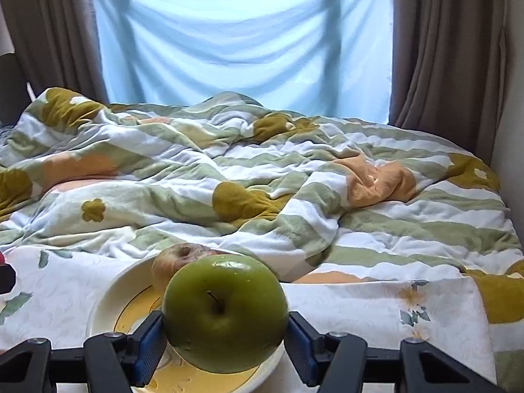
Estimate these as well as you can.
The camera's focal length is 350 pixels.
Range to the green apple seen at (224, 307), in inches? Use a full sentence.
In this image, the depth of the green apple seen at (224, 307) is roughly 4.5 inches.
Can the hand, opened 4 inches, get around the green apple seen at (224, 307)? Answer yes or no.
Yes
